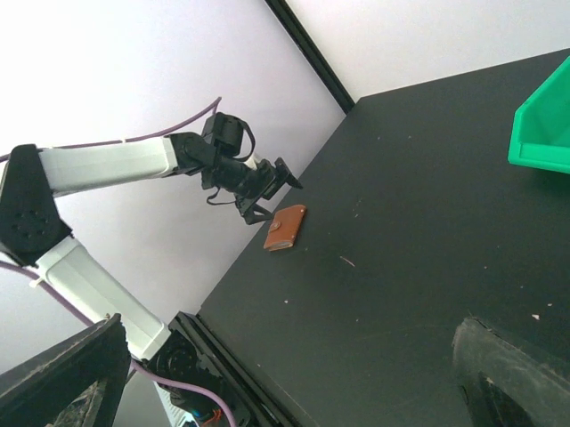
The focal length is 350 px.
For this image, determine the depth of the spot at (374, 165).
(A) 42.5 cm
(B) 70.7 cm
(B)
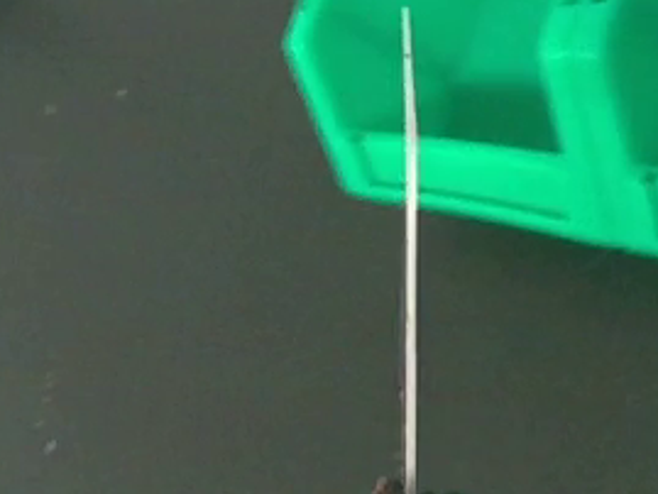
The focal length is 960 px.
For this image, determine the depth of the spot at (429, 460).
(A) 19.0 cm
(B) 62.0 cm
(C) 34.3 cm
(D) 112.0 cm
(C)
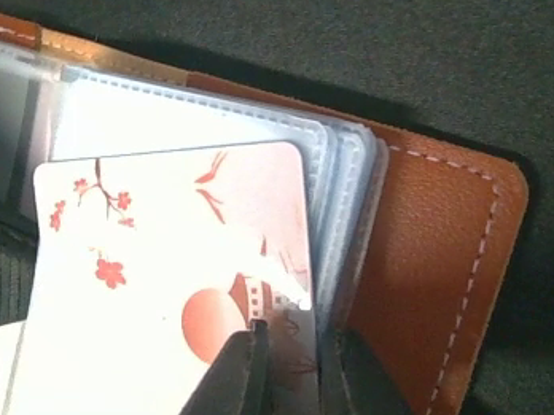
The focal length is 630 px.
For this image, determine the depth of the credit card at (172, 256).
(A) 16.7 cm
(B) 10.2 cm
(B)
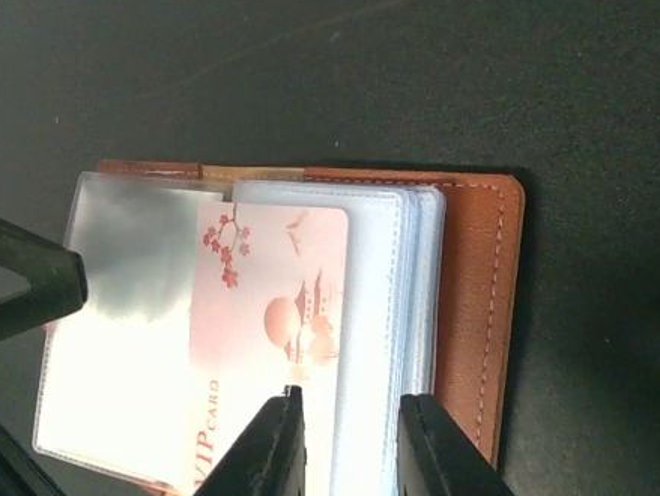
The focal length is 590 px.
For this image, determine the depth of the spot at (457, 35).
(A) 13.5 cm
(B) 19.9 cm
(A)
